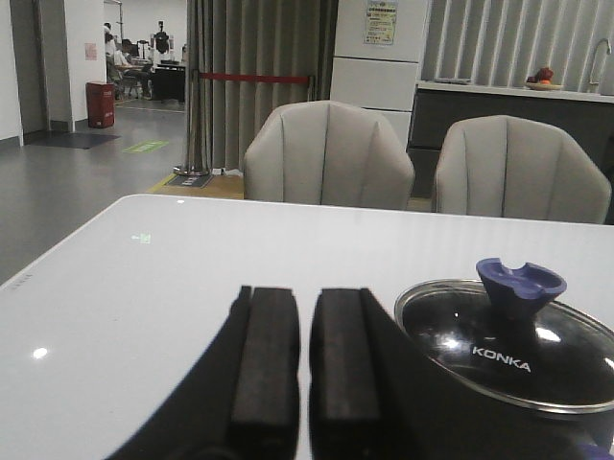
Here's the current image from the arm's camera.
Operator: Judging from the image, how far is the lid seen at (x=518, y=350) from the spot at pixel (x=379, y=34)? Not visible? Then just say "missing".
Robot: 300.8 centimetres.
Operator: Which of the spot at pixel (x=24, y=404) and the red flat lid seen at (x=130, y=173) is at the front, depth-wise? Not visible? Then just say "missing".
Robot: missing
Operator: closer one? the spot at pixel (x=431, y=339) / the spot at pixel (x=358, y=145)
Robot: The spot at pixel (x=431, y=339).
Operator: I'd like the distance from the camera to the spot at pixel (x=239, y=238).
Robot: 73.4 centimetres.
